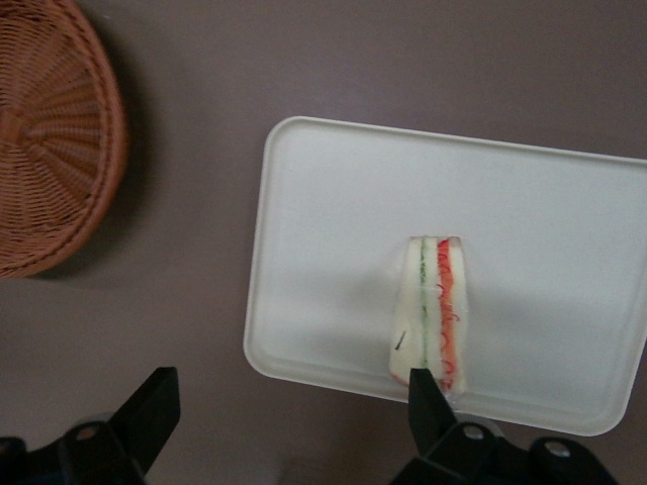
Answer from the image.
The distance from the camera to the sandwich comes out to 348 mm.
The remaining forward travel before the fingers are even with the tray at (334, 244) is 232 mm.
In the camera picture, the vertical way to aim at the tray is up.
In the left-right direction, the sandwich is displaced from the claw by 108 mm to the right.
